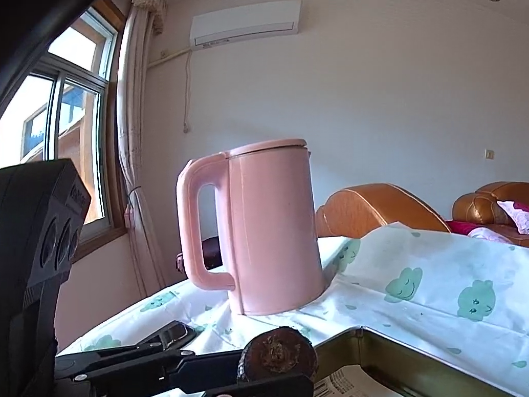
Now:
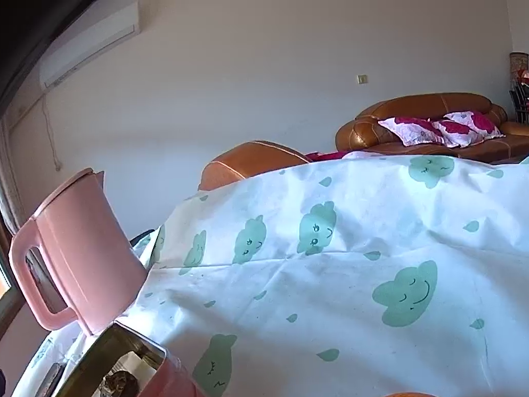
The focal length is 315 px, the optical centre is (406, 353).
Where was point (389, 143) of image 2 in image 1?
[503, 225]
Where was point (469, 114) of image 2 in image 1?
out of view
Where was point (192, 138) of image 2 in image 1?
[323, 158]
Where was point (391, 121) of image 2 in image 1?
[509, 204]
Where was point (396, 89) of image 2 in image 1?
[517, 173]
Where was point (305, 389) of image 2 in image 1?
out of view
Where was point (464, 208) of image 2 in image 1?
out of view
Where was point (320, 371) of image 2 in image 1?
out of view
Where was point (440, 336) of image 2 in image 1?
out of view
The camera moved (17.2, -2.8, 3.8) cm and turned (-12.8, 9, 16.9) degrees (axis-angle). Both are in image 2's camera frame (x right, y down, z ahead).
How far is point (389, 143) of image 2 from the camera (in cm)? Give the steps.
Match in image 1: (503, 225)
Lens distortion: too large to triangulate
Depth ≈ 201.6 cm
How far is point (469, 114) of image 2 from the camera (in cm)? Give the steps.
Match in image 1: out of view, so can't triangulate
Depth ≈ 228.7 cm
